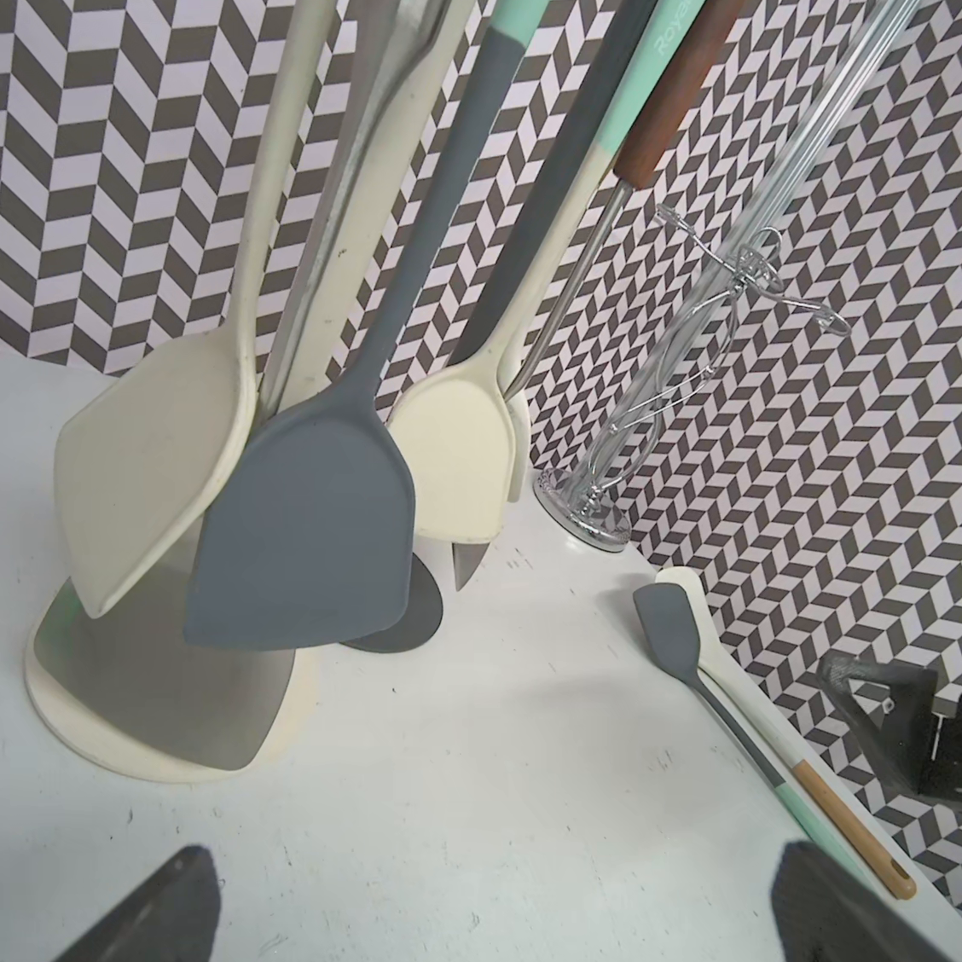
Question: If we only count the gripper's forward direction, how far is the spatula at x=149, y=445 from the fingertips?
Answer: 12.9 cm

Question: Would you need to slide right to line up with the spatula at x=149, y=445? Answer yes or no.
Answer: No

